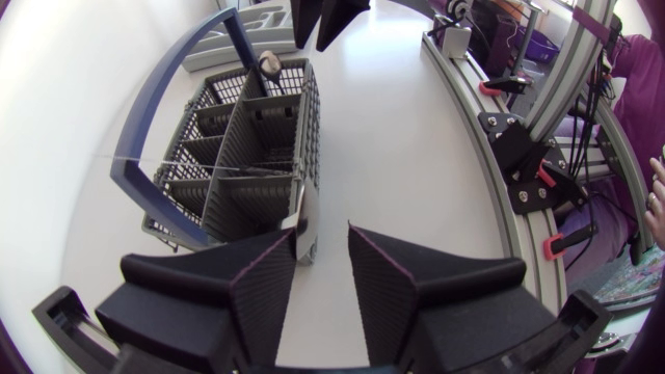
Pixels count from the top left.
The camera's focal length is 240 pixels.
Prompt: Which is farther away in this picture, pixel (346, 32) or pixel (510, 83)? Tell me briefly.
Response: Pixel (346, 32), by depth.

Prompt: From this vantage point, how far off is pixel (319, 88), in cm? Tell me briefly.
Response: Approximately 40.7 centimetres.

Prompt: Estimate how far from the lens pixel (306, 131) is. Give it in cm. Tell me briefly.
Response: Looks like 21.4 centimetres.

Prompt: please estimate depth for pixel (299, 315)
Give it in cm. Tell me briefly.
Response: It's roughly 22.1 centimetres from the lens.

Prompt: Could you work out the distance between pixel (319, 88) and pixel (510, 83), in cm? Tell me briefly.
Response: That's roughly 34.6 centimetres.

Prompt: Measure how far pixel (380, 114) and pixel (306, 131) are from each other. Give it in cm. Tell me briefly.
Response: Somewhere around 18.6 centimetres.

